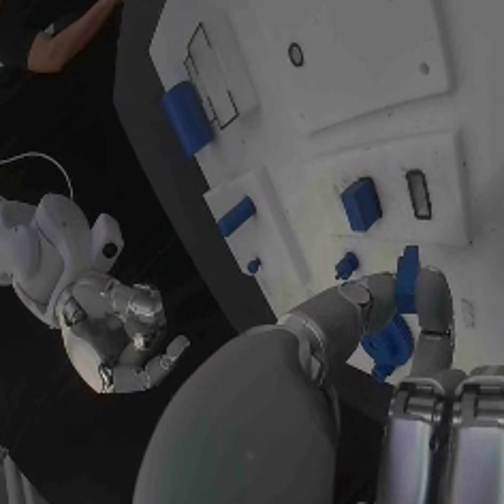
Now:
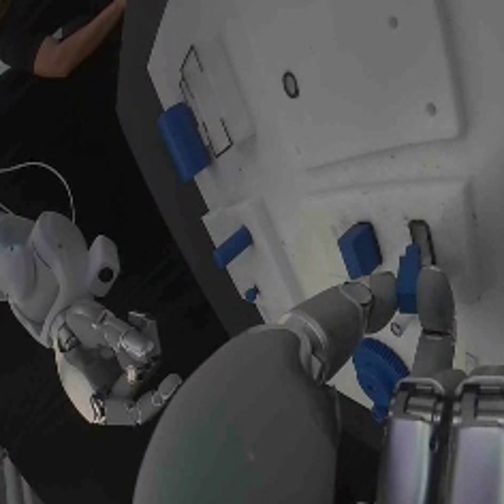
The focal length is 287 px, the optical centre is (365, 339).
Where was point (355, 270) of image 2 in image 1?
[357, 221]
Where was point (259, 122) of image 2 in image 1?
[264, 94]
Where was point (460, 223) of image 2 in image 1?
[452, 170]
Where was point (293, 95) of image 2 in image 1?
[298, 64]
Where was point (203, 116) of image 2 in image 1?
[209, 91]
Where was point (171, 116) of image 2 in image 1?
[174, 95]
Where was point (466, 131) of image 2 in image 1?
[455, 86]
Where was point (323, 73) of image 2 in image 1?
[327, 42]
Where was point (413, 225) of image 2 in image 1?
[410, 175]
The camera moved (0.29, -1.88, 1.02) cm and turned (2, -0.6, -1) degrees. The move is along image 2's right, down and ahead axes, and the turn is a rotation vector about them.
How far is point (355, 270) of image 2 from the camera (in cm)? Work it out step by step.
Same point in image 1: (357, 221)
Lens distortion: too large to triangulate
Depth by eye ≈ 15.0 cm
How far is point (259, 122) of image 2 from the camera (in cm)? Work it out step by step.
Same point in image 1: (264, 94)
Lens distortion: too large to triangulate
Depth by eye ≈ 16.5 cm
